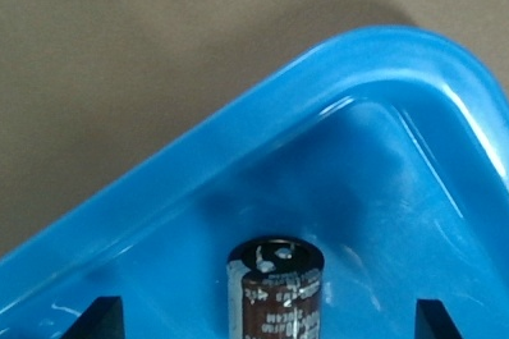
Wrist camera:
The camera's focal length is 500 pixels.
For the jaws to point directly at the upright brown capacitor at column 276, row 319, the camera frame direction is up.
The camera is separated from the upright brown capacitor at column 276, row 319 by 144 millimeters.
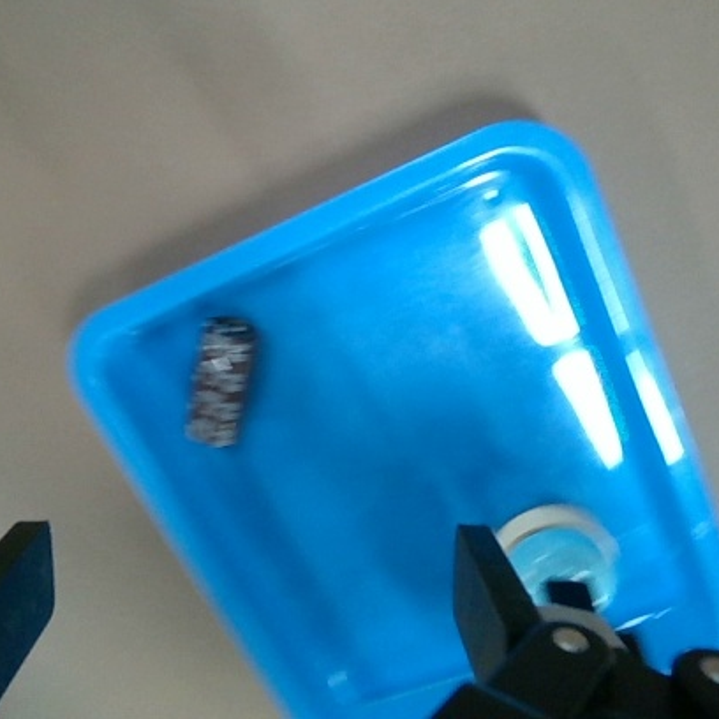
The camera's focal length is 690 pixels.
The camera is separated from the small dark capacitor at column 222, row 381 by 336 millimeters.
